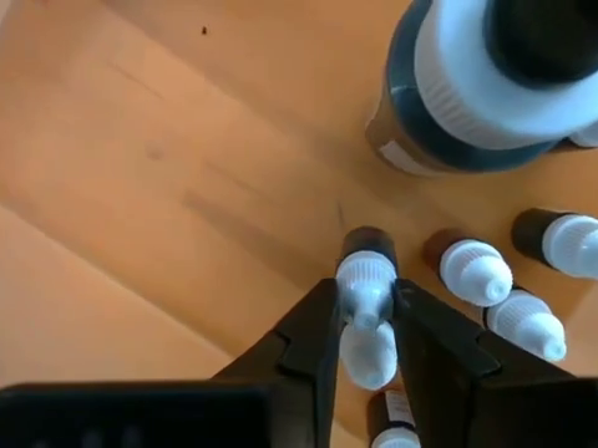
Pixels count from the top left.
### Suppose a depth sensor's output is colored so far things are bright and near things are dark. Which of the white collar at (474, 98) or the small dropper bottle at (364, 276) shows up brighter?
the small dropper bottle

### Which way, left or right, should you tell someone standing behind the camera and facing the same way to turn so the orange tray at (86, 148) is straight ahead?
left

